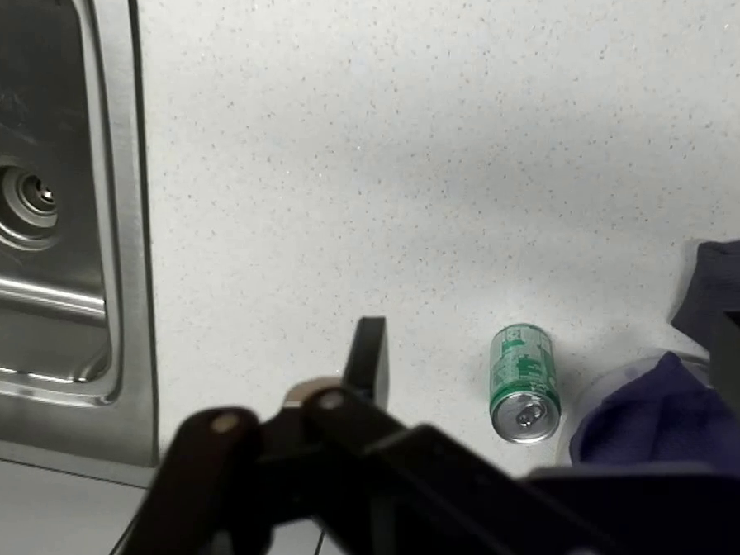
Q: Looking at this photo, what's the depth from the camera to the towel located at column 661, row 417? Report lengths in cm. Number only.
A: 48.6
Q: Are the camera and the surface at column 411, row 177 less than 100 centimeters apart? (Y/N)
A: Y.
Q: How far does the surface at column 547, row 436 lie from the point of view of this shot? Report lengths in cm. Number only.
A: 46.9
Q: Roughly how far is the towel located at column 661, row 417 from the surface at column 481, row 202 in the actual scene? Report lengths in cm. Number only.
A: 23.6
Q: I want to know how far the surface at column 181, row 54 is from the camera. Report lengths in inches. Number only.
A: 19.6
